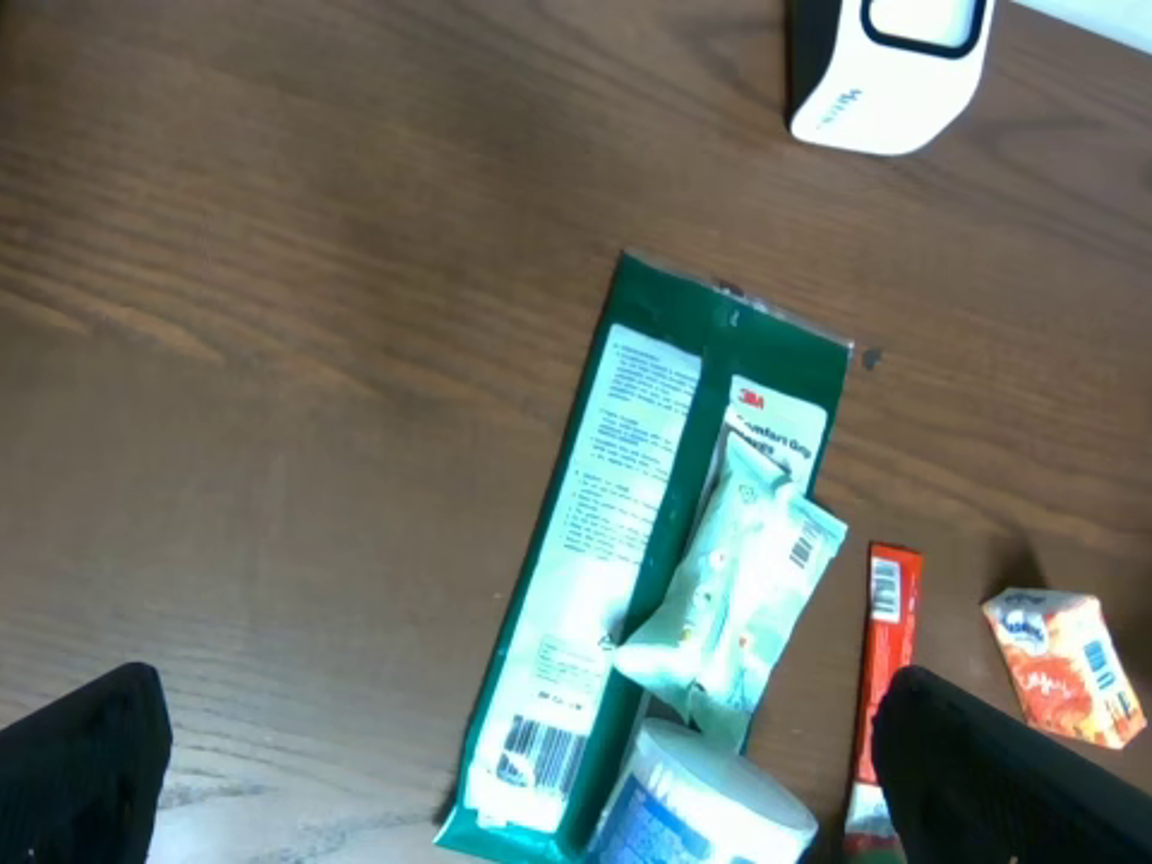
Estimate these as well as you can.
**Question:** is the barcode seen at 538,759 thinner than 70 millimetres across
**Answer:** yes

